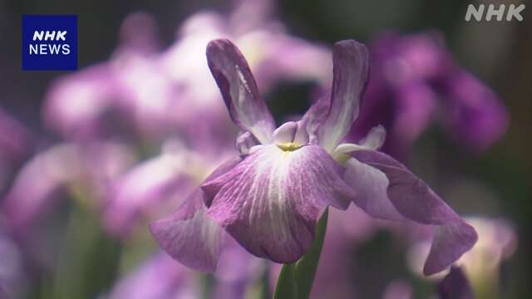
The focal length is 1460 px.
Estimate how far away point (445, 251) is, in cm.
59.9
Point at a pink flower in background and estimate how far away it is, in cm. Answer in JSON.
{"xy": [426, 96], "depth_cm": 73.3}
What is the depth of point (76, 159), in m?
0.77
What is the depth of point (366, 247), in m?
0.74
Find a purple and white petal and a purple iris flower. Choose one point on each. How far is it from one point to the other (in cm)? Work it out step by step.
Purple and white petal: pixel (277, 199), depth ≈ 56.8 cm
Purple iris flower: pixel (300, 174), depth ≈ 57.3 cm
Gap in the image plane ≈ 1.3 cm
Depth gap = 57.3 − 56.8 = 0.5 cm
Straight-line distance = √(gap in the image plane² + depth gap²) = √(1.3² + 0.5²) = 1.4 cm
